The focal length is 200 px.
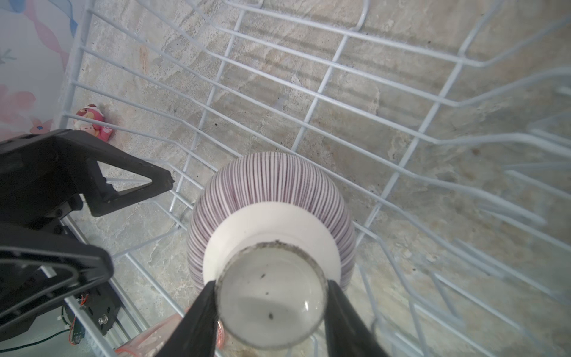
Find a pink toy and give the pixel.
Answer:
(97, 115)

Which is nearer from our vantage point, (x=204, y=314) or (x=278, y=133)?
(x=204, y=314)

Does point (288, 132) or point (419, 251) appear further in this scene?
point (288, 132)

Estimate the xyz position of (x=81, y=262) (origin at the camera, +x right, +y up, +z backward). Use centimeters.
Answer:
(-8.2, -3.5, -8.7)

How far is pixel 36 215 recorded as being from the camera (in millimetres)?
136

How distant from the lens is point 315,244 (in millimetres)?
90

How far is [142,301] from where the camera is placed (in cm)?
29.8

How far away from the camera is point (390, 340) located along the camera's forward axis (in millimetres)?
173

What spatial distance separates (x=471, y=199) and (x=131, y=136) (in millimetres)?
401

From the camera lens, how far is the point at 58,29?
15.52 inches

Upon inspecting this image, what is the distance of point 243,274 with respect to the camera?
8.6cm

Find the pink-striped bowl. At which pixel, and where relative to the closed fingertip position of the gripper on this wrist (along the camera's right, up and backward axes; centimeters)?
[271, 185], offset (0.2, 4.7, -0.5)

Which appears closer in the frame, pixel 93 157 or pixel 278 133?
pixel 93 157

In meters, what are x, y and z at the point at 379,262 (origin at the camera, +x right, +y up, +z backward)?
(0.096, -0.070, -0.176)

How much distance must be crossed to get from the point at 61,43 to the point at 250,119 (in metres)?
0.484

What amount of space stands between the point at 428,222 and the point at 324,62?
0.497ft

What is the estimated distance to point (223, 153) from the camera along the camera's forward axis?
23.9 centimetres

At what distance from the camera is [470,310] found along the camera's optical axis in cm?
15.2

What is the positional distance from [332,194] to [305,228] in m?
0.025
